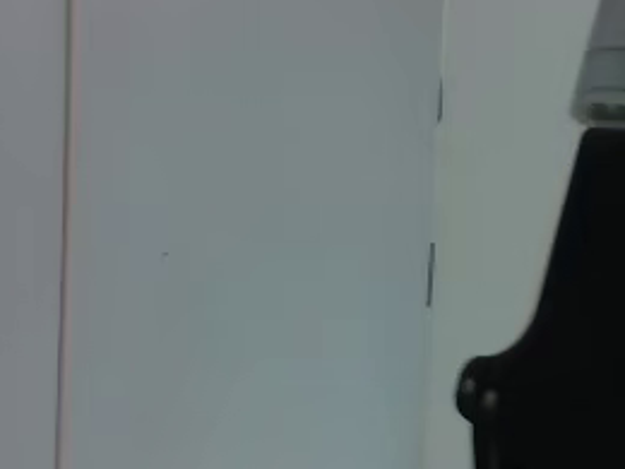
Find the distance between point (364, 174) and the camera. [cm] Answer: Approx. 91 centimeters
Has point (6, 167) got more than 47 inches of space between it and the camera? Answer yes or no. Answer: No
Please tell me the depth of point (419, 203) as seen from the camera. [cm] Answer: Approx. 99 centimeters
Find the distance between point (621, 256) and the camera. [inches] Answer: Approx. 15 inches
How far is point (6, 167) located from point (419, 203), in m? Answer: Approx. 0.44 meters
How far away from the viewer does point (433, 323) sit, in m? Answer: Approx. 1.02 meters
